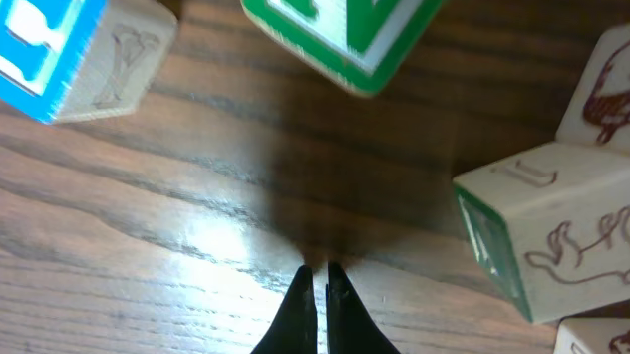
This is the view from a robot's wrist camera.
### Looking at this photo, what's the depth of the spot at (321,259)? (in cm) Leave out the unit.
10.2

### Tell me the distance from the camera to the spot at (357,235). (in cm) Leave out the unit.
9.9

### Could you estimate how far the spot at (124,284) is from the camera? (in cm) Leave out the unit.
10.6

### Is the distance from the camera to the spot at (145,129) smaller than the distance from the camera to the spot at (77,78)?
No.

